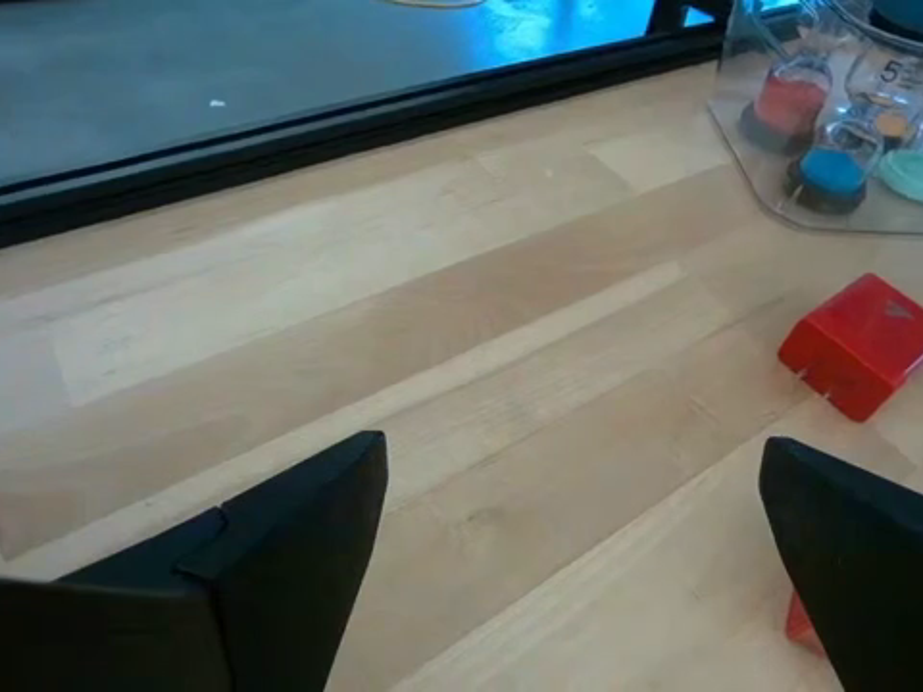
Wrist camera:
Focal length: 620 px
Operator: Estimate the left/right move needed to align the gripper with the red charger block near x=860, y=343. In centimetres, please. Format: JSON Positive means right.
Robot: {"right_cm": 13.3}
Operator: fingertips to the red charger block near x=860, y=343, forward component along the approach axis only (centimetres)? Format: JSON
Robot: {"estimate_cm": 14.6}
